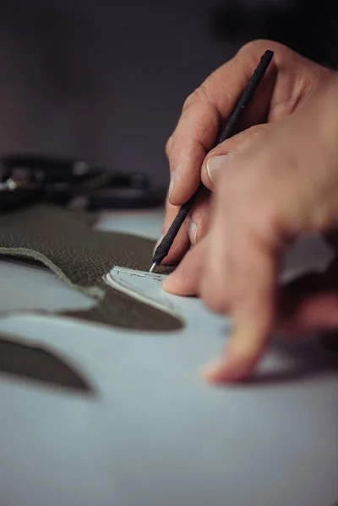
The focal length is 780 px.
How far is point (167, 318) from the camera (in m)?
0.300
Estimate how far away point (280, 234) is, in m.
0.250
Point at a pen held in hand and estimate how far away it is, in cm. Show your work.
Location: (220, 139)
Opposite edges: (151, 271), (271, 51)
Size in pixels = sqrt((271 - 151)^2 + (271 - 51)^2) = 251 px
True size ≈ 12.5 cm
Depth = focal length * true size / size in pixels = 780 * 12.5 / 251 = 38.8 cm
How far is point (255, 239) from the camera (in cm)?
24.9
